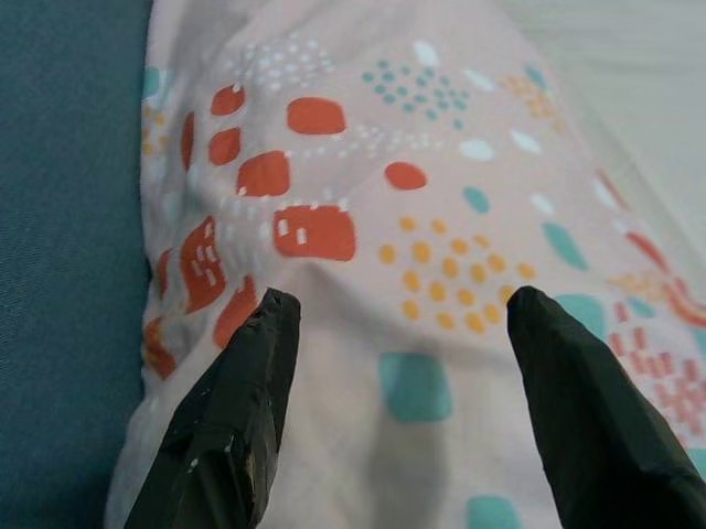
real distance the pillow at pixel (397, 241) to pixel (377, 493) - 3.5 inches
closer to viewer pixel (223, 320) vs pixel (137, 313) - pixel (223, 320)
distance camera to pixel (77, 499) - 8.0 inches
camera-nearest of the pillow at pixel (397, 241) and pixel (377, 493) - pixel (377, 493)
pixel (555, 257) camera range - 7.5 inches
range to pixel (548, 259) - 7.4 inches
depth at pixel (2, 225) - 7.0 inches
